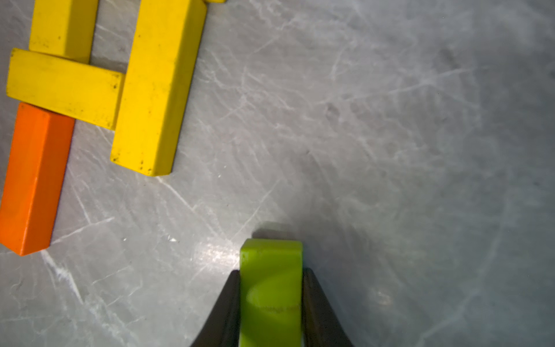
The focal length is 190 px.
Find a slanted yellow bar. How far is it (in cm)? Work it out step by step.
Location: (170, 23)
Endpoints: (126, 77), (188, 90)
Size in pixels = sqrt((188 - 126)**2 + (90 - 77)**2) = 63 px
Physical size ~ 3.3 cm
Depth = focal length * physical size / size in pixels = 190 * 3.3 / 63 = 10.0 cm
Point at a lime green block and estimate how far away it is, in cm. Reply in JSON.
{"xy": [270, 258], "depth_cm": 8.5}
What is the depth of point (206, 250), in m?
0.111
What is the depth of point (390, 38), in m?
0.088
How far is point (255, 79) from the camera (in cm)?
10.3
